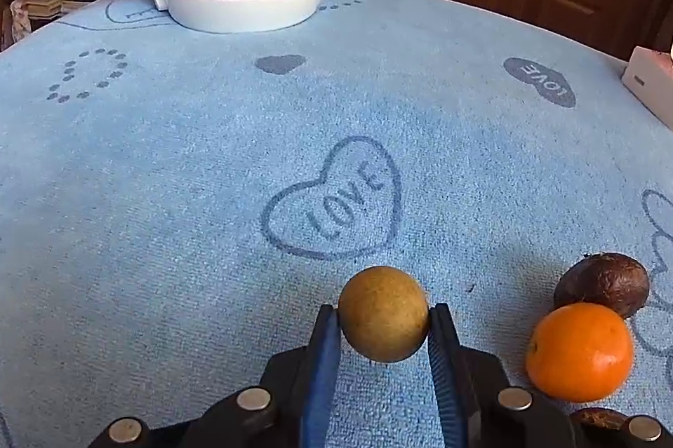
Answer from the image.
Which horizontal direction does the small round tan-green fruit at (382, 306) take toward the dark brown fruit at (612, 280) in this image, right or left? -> right
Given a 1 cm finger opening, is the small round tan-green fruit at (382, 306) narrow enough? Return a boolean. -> false
